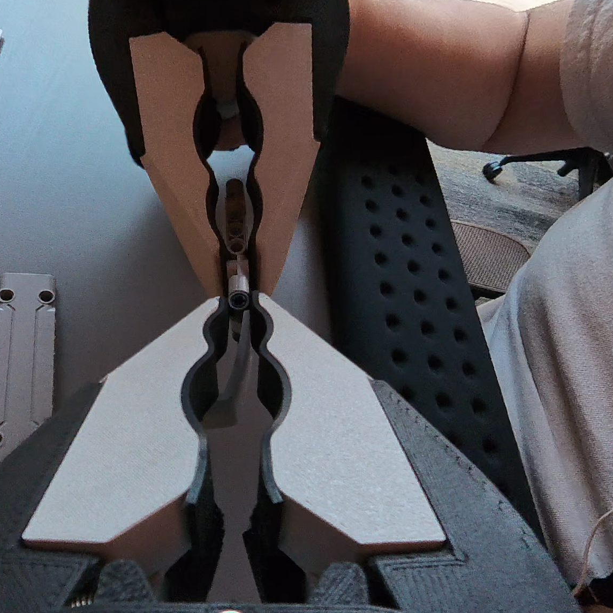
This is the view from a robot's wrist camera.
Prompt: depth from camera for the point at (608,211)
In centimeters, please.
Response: 28.4 cm

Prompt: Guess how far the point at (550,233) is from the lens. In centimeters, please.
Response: 32.7 cm

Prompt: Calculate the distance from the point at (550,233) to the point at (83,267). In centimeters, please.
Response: 30.1 cm

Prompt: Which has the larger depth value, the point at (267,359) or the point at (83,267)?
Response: the point at (83,267)

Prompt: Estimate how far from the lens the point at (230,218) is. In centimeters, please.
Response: 16.2 cm

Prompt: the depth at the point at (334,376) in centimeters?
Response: 9.8 cm

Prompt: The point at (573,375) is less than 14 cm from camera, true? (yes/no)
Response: no

